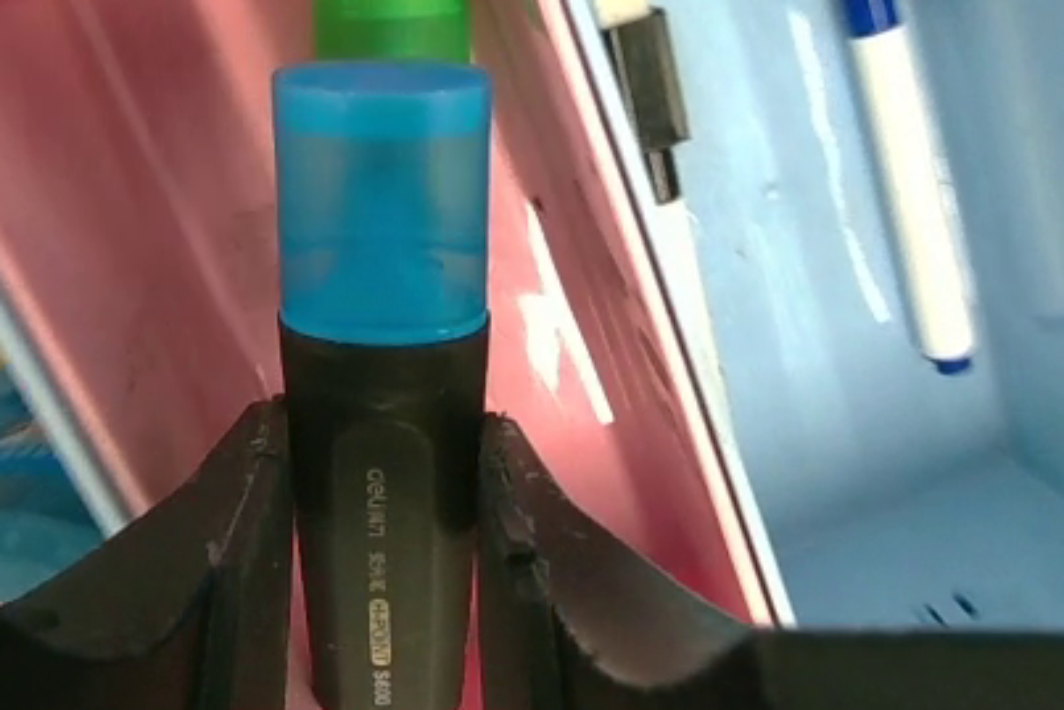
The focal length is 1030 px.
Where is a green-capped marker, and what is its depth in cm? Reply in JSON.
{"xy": [392, 17], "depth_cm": 16.6}
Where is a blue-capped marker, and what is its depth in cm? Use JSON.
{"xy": [381, 244], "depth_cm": 11.8}
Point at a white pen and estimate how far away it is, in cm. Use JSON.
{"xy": [891, 141], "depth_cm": 19.1}
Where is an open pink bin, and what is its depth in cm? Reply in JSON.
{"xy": [149, 151], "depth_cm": 18.8}
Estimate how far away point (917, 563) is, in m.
0.205
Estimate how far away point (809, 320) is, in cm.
20.6
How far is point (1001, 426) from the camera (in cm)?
21.5
